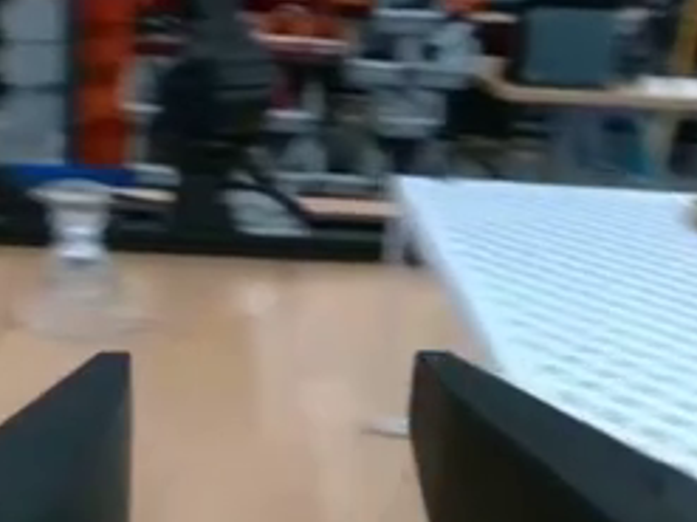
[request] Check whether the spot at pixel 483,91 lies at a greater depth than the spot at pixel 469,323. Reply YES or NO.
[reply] YES.
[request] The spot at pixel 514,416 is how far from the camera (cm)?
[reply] 9.0 cm.
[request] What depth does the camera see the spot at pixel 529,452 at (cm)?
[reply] 8.1 cm.
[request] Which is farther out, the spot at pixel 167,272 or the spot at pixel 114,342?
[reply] The spot at pixel 167,272.
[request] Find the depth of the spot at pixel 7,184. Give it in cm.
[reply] 69.6 cm.
